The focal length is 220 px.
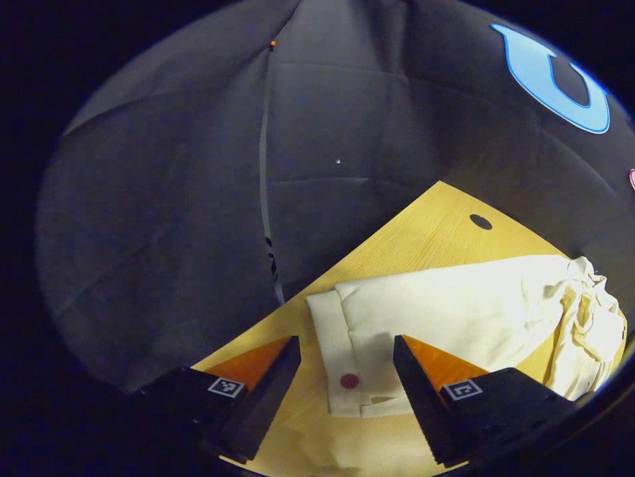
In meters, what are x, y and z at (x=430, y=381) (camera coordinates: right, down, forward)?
(0.050, 0.078, 0.068)

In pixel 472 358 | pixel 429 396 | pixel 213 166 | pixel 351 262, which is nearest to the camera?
pixel 429 396

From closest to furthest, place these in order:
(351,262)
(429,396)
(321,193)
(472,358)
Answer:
(429,396), (472,358), (351,262), (321,193)

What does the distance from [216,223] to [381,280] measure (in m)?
0.375

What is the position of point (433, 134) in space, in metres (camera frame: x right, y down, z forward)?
(0.259, -0.283, 0.384)

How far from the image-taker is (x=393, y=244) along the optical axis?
0.276m

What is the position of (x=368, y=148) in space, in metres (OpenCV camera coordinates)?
(0.119, -0.260, 0.477)

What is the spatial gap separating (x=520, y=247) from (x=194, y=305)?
802 millimetres

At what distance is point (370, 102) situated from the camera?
394mm

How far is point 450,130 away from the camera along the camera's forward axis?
0.347 meters

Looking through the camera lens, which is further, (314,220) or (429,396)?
(314,220)

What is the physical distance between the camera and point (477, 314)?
16.8cm

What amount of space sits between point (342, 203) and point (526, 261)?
1.511 ft

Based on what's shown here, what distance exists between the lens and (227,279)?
1.705 feet

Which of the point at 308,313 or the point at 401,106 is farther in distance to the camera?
the point at 401,106

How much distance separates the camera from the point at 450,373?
0.228 ft

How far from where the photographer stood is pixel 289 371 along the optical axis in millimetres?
110

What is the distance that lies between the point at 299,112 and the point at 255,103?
98 millimetres

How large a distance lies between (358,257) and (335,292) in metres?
0.073

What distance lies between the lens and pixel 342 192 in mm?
536

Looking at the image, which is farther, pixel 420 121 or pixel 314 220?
pixel 314 220

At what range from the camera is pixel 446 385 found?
0.060 m

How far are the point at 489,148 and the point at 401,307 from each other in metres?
0.432
